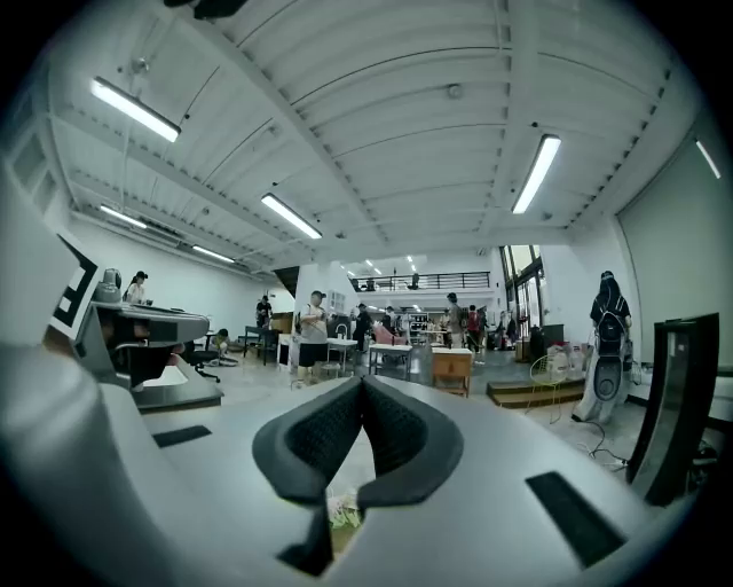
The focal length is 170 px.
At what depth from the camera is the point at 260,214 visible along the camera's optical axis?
2.66 m

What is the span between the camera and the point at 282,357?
3.33m

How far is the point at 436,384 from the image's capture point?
2.52 m

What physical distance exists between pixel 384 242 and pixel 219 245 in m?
3.91

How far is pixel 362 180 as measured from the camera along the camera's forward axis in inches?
77.89

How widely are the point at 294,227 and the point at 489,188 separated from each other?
3279 mm

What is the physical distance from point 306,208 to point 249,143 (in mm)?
1285

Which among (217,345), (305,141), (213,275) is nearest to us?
(305,141)

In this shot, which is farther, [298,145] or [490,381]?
[490,381]

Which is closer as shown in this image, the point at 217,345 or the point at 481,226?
the point at 481,226

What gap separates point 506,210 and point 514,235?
2.987 ft

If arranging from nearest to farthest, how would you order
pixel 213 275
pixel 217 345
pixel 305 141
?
pixel 305 141
pixel 217 345
pixel 213 275

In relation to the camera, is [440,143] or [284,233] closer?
[440,143]

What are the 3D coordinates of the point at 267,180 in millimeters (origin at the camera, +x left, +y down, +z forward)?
(1281, -1453, 1908)

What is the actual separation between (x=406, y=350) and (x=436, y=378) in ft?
2.44

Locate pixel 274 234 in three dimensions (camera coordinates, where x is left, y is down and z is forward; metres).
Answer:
(1.775, -1.095, 3.137)

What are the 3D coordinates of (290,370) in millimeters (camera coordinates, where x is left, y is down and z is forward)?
(1488, 1663, 3176)

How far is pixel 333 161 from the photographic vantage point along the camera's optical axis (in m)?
1.67

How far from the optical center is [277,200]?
1.94 metres

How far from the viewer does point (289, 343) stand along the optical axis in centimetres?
335.2

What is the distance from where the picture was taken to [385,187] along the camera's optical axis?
6.789 ft

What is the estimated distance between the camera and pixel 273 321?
13.013 ft

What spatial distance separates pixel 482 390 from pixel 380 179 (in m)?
3.58
